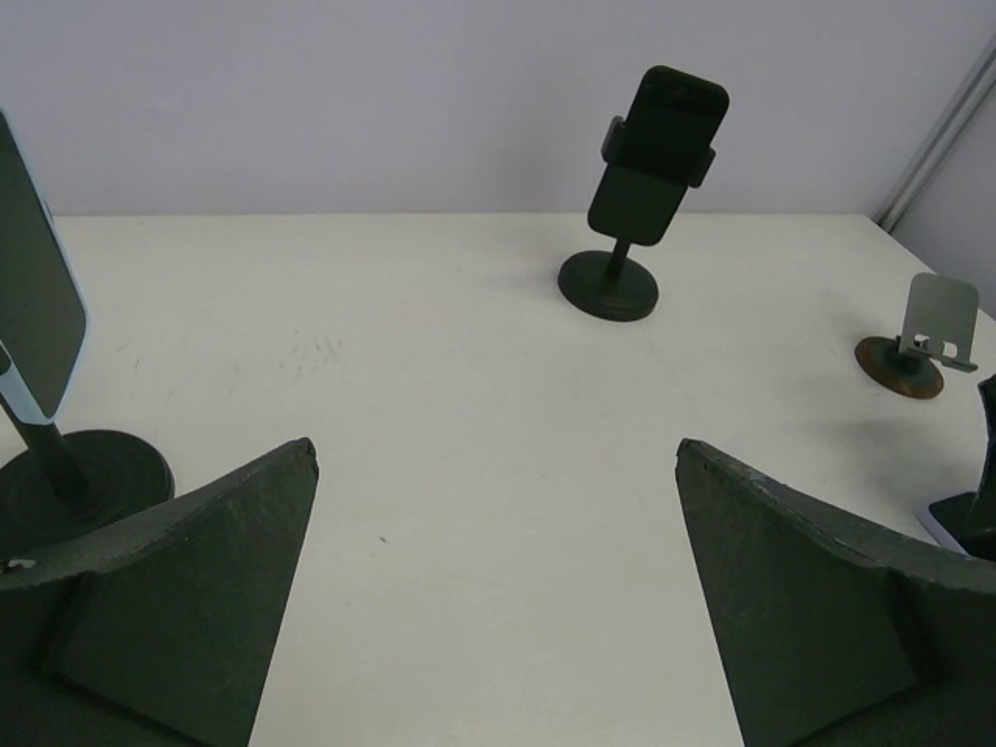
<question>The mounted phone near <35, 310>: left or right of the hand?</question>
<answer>left</answer>
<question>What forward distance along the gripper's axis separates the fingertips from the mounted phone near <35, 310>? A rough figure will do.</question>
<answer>13 centimetres</answer>
